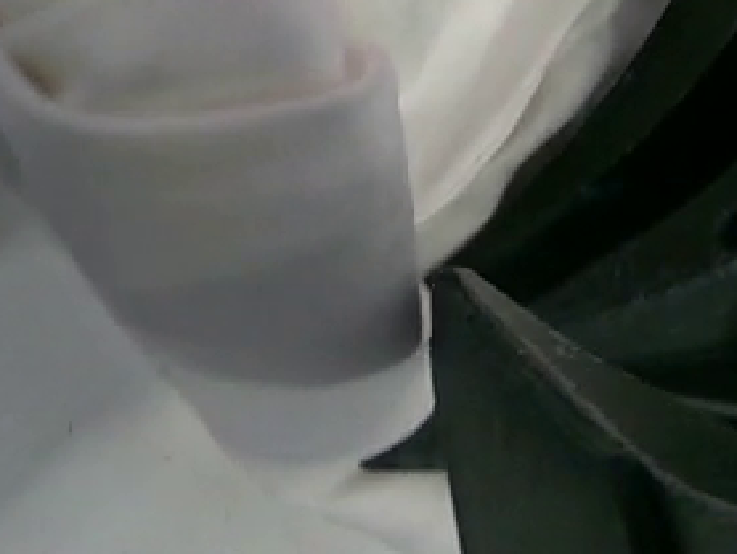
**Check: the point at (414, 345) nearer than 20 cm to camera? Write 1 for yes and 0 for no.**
1

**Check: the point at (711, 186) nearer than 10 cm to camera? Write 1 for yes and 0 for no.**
0

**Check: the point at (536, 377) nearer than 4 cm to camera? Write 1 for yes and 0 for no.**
0

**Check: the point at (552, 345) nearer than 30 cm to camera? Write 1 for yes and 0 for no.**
1

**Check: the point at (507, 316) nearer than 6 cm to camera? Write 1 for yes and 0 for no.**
0

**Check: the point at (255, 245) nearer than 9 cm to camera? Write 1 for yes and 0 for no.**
0

